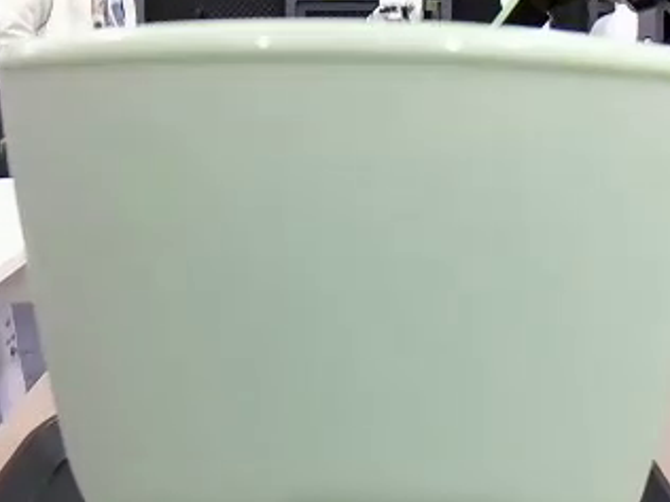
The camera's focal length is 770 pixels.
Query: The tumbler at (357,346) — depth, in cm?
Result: 7 cm
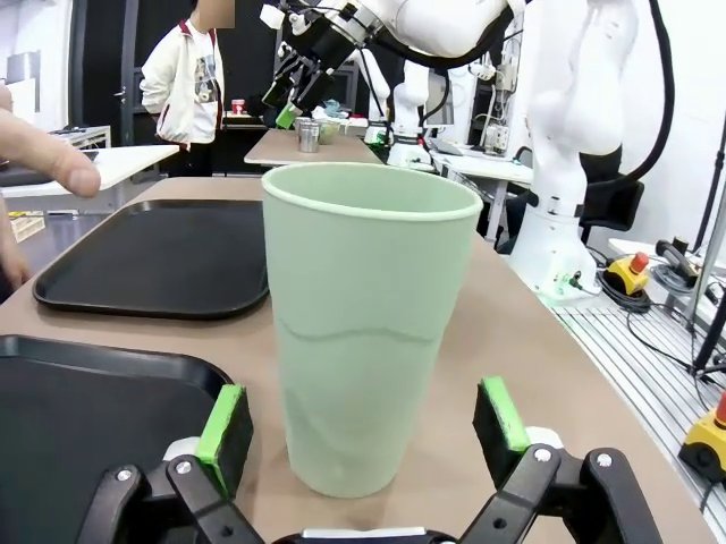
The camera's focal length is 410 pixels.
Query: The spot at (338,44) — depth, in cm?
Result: 53 cm
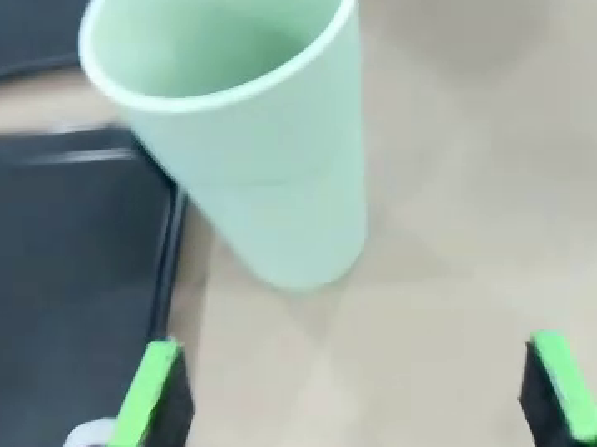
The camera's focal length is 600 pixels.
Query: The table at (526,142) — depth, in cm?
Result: 31 cm
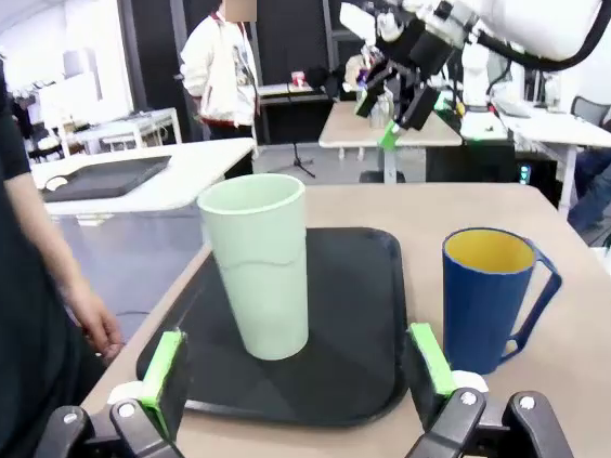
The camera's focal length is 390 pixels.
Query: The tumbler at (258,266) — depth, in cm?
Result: 31 cm
